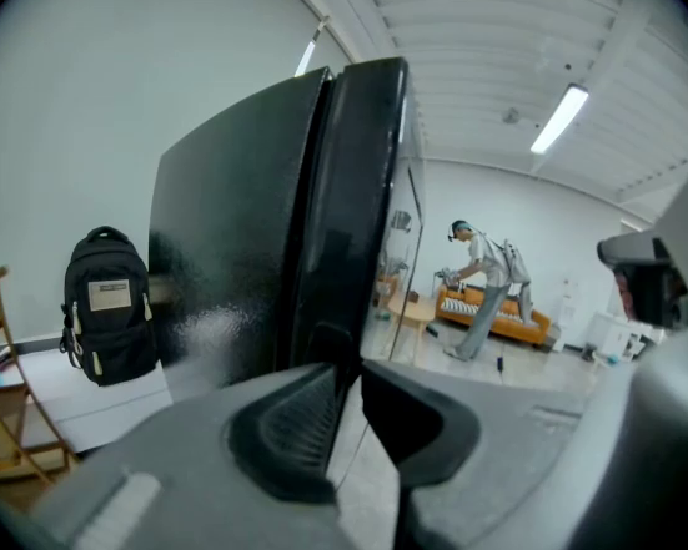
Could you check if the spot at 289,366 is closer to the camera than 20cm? yes
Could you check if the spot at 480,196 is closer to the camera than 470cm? yes
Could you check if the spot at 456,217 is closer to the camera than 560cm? yes
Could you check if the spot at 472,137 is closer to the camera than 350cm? yes
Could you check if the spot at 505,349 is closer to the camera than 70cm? no
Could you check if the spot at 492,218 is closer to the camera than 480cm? yes
